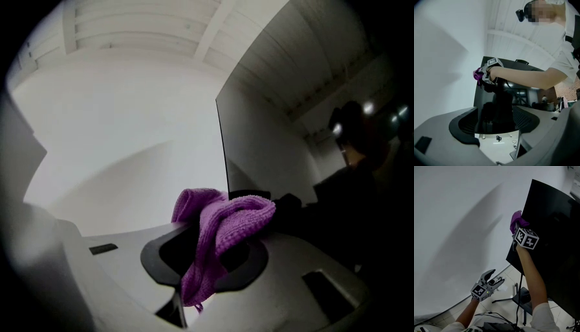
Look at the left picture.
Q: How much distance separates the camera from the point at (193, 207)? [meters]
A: 0.099 m
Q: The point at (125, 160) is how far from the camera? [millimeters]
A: 199 mm
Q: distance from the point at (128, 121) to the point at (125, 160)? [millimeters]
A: 133 mm
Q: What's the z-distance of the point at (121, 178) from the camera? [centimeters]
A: 18.3 cm
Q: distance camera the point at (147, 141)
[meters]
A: 0.237 m
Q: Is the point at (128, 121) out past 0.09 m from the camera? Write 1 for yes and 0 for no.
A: 1
